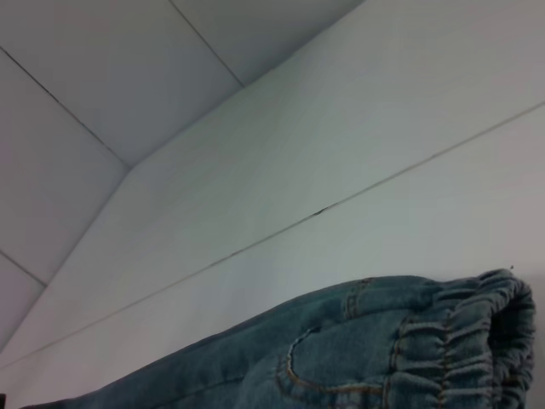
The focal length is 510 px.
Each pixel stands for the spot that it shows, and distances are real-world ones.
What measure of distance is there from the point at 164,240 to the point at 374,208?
39.1 centimetres

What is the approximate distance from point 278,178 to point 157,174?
0.514 m

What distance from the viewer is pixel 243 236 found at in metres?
0.560

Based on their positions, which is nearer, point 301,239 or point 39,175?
point 301,239

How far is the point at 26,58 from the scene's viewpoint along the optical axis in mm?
1126

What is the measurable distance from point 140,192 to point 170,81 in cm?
25.0

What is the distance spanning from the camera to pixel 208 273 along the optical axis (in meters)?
0.555

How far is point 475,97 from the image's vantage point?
0.444 meters

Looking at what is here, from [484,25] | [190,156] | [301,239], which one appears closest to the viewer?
[301,239]

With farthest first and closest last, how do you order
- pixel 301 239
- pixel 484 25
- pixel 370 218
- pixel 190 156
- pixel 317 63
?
1. pixel 190 156
2. pixel 317 63
3. pixel 484 25
4. pixel 301 239
5. pixel 370 218

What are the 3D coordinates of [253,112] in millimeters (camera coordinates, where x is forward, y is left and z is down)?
(903, 42, -165)

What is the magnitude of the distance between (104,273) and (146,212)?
138mm

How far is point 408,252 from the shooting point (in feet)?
1.170

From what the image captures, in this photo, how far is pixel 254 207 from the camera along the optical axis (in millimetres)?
598

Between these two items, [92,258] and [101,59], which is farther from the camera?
[101,59]

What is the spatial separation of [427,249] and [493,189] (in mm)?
58

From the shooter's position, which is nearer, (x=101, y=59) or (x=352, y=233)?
(x=352, y=233)

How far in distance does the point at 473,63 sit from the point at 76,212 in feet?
2.944

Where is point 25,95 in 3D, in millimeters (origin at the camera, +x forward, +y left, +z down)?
(1128, 546, -240)

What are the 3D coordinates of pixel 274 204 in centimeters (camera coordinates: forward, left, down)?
(56.5, 0.3, -0.1)

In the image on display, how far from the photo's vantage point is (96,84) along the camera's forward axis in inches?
44.94

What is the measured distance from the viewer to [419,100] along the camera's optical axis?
50.9 centimetres

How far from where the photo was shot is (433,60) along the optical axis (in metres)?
0.553
